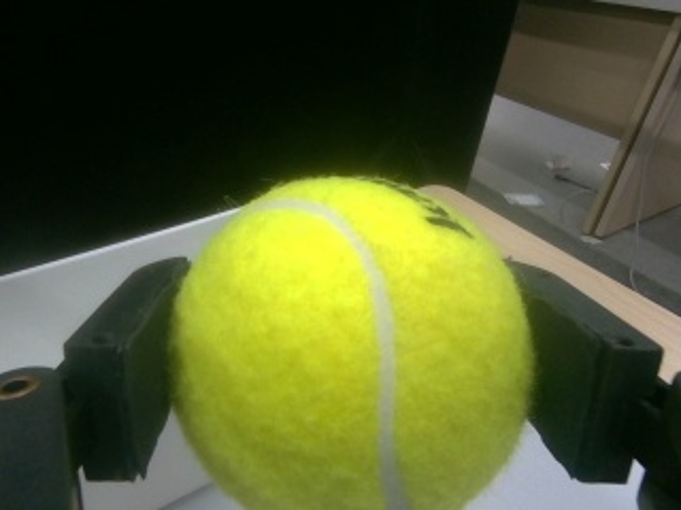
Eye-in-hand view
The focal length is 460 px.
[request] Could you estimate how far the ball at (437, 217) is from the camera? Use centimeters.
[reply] 8.2 cm
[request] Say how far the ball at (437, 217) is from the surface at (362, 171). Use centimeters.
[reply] 141.4 cm
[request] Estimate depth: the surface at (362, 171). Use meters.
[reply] 1.471 m
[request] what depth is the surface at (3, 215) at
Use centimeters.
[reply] 96.8 cm
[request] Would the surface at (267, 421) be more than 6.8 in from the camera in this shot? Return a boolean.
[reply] False
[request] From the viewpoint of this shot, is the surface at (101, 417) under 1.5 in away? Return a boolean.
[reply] False
